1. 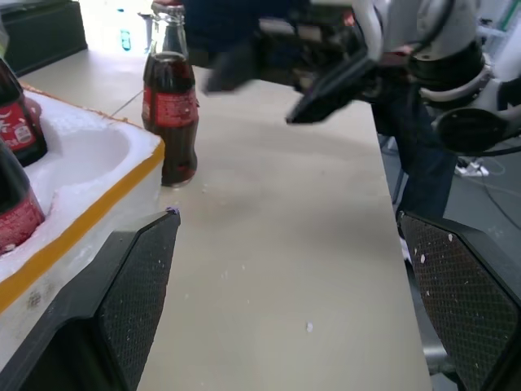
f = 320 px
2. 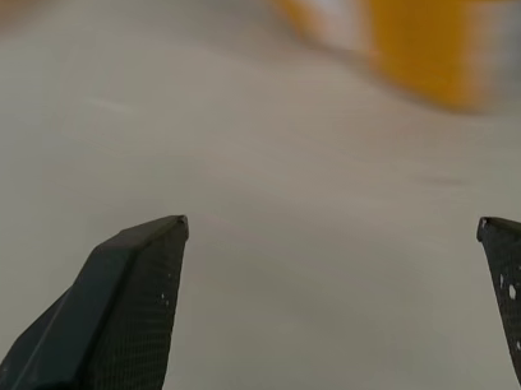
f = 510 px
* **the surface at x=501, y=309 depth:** 93 mm.
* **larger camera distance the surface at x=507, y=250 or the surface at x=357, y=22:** The surface at x=357, y=22.
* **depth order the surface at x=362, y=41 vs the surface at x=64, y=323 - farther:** The surface at x=362, y=41.
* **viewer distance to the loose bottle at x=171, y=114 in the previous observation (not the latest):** 302 mm.
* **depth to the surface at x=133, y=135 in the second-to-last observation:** 239 mm.
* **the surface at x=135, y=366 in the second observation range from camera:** 73 mm.
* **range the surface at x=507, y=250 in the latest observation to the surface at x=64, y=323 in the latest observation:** 74 mm.
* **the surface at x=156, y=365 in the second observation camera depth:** 82 mm.
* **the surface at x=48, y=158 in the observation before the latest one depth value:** 240 mm.
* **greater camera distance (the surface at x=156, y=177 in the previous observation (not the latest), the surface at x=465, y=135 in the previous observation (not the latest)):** The surface at x=465, y=135 in the previous observation (not the latest).
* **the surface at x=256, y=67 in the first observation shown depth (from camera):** 287 mm.
